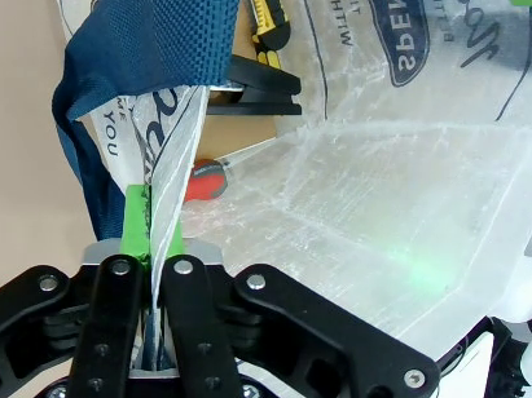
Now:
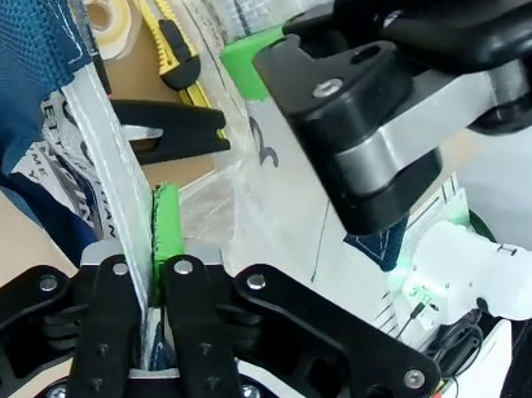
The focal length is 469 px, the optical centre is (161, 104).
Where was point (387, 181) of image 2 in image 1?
moved
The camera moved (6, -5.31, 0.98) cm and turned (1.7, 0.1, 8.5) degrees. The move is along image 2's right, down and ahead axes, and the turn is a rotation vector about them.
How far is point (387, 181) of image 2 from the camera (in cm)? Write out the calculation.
Same point in image 1: it moved, so can't triangulate
Depth by eye ≈ 6.9 cm
